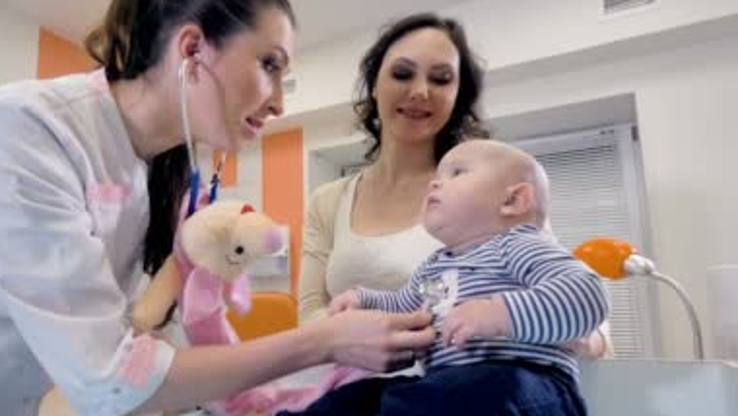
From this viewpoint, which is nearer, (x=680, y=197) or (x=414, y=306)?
(x=414, y=306)

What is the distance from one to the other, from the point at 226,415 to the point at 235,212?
360 millimetres

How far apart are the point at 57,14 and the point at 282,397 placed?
8.92ft

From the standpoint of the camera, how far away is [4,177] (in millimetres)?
587

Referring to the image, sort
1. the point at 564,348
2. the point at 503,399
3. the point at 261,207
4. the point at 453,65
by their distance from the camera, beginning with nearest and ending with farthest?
the point at 503,399, the point at 564,348, the point at 453,65, the point at 261,207

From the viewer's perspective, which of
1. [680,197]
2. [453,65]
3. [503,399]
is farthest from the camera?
[680,197]

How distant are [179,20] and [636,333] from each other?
2602 millimetres

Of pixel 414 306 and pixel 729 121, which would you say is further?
pixel 729 121

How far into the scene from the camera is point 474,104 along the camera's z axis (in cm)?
158

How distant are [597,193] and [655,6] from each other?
93 centimetres

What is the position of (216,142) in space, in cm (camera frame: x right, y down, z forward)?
(-27, -11, 87)

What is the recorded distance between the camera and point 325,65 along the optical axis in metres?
3.11

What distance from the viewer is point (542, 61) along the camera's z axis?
265 cm

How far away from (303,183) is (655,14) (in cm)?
195

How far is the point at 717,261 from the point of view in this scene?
2360mm

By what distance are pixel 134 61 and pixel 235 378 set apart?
585mm

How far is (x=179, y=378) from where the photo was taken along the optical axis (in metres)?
0.61

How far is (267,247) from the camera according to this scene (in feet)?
2.58

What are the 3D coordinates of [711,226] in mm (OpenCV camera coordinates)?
(1388, 85, 2385)

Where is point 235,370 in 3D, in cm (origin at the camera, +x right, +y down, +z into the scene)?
(-17, 21, 64)

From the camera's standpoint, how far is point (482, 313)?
0.70 m

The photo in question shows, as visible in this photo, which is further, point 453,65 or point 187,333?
point 453,65

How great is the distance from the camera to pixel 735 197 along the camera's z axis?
2380mm
